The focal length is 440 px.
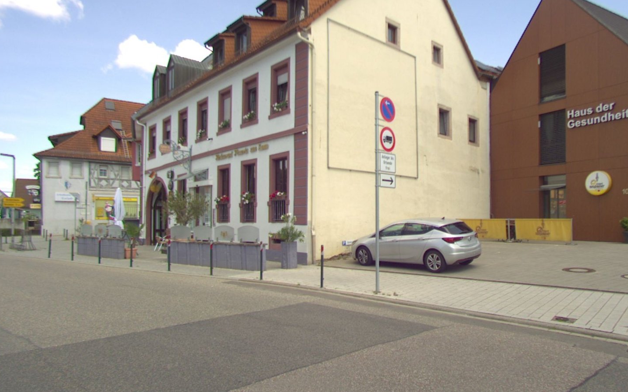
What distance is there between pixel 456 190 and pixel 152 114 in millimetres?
18005

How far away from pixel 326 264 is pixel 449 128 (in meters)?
10.6

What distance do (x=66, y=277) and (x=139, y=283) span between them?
99.2 inches

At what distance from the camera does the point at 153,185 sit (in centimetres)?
2587

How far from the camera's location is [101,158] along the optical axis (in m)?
45.2

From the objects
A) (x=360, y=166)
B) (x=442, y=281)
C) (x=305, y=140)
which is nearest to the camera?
(x=442, y=281)

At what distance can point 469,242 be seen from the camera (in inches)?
465

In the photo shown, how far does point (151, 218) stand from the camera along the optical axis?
27305mm

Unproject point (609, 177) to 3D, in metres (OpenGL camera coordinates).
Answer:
(12.18, 0.76, -17.38)

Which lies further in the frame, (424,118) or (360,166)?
(424,118)

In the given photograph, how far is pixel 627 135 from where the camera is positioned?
55.5 feet

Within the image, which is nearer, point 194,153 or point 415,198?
point 415,198

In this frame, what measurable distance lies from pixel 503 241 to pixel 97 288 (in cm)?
1395

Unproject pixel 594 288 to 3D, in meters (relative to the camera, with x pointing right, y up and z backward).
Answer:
(5.70, -1.83, -8.50)

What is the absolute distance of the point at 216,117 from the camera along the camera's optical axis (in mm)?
20204

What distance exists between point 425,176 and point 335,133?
5472 millimetres

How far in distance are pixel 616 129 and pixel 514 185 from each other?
5.24 m

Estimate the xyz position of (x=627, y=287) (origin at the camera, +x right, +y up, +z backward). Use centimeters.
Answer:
(635, -181, -843)

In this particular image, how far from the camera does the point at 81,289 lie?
9493 millimetres

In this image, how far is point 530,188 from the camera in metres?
20.8

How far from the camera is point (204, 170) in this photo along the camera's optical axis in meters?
20.9

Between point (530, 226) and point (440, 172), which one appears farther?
point (440, 172)

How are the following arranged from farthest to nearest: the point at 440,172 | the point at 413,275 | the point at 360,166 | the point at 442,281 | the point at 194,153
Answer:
1. the point at 194,153
2. the point at 440,172
3. the point at 360,166
4. the point at 413,275
5. the point at 442,281
